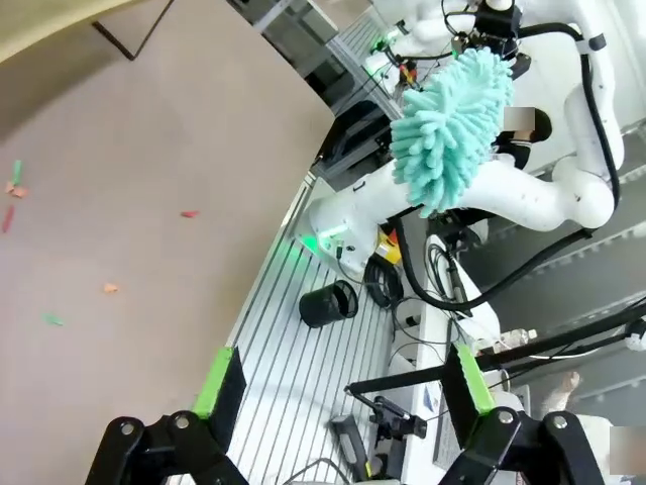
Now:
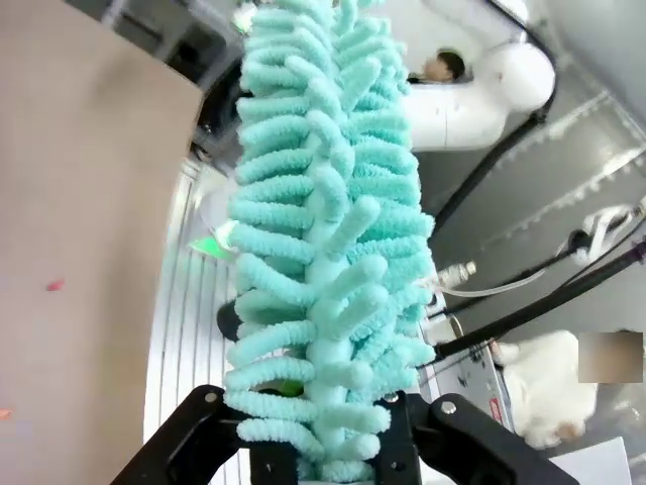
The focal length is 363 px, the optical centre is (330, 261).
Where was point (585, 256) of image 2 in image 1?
[638, 340]
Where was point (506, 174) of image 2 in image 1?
[587, 262]
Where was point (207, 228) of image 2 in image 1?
[311, 227]
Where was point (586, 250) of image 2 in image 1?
[640, 336]
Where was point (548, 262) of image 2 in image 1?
[603, 342]
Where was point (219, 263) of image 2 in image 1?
[314, 259]
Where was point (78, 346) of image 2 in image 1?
[190, 269]
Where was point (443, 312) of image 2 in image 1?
[496, 369]
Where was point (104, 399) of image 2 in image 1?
[197, 316]
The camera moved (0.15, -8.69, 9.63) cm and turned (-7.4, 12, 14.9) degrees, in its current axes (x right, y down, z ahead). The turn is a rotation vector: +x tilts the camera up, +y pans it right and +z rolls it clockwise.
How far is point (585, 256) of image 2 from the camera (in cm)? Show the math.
Match in image 1: (638, 340)
Lens distortion: too large to triangulate
Depth by eye ≈ 101.1 cm
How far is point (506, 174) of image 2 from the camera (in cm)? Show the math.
Match in image 1: (587, 262)
Lens distortion: too large to triangulate
Depth by eye ≈ 267.7 cm
